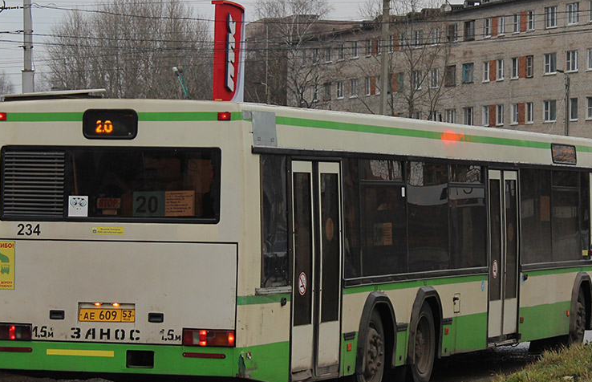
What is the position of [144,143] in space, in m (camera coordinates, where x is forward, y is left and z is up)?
(10.55, 1.28, 0.41)

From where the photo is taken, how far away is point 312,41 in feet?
256

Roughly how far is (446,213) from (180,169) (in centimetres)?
415

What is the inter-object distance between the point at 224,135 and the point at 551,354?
4.74m

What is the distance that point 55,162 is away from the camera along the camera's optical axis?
427 inches

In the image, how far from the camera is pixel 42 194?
1086 centimetres

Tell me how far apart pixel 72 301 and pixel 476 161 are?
5.66 metres

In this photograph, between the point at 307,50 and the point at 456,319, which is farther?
the point at 307,50

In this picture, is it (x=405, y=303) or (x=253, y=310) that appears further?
(x=405, y=303)

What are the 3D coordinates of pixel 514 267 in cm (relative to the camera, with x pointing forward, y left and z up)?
(1531, -269, -94)

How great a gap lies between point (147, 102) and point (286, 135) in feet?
4.09

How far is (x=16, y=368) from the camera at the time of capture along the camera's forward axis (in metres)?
10.7

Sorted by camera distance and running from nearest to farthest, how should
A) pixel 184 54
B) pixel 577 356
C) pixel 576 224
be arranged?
pixel 577 356 < pixel 576 224 < pixel 184 54

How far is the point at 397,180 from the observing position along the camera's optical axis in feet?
41.6

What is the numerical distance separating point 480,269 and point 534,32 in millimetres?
65784

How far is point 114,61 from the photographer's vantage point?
75.3m

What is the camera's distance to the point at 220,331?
402 inches

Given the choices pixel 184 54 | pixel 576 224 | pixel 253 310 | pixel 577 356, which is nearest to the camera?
pixel 253 310

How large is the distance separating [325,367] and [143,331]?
1806mm

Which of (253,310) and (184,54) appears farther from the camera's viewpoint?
(184,54)

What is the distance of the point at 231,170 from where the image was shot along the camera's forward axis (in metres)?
10.3

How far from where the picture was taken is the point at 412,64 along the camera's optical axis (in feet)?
248

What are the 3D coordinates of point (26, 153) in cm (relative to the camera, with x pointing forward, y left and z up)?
(1091, 236, 33)
